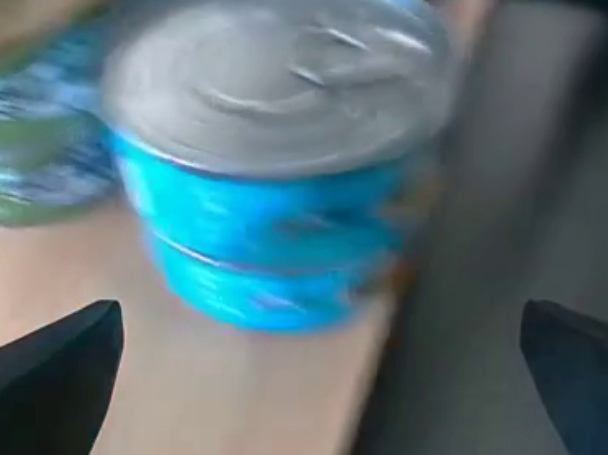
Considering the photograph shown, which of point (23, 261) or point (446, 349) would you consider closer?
point (23, 261)

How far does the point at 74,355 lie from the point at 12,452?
0.060 ft

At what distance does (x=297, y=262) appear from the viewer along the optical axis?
0.127 meters

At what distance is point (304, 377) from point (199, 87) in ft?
0.258

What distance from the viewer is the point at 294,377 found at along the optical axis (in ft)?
0.464

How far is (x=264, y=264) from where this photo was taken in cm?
12.7

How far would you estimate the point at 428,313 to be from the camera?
0.319 metres

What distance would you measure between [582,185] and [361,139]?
0.322 meters

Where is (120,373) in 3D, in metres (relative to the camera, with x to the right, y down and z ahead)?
(-0.050, 0.040, 0.142)

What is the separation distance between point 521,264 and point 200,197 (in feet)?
0.910

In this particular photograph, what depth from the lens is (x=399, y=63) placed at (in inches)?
5.00

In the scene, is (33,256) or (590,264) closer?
(33,256)

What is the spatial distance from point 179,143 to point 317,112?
0.030 meters

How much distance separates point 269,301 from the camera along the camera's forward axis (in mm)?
138

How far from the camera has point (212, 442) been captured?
13.1 centimetres

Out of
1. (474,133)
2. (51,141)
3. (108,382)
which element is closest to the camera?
(108,382)

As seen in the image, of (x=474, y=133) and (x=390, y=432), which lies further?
(x=474, y=133)

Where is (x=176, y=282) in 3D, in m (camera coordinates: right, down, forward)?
(-0.037, 0.016, 0.149)

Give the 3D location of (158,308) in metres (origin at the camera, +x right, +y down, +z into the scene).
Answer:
(-0.043, 0.024, 0.155)

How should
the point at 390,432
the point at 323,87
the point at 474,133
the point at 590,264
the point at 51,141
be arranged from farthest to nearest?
the point at 474,133, the point at 590,264, the point at 390,432, the point at 51,141, the point at 323,87

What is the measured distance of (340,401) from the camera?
137 mm

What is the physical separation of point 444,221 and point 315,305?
0.786 ft

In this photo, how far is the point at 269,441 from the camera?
13.1cm
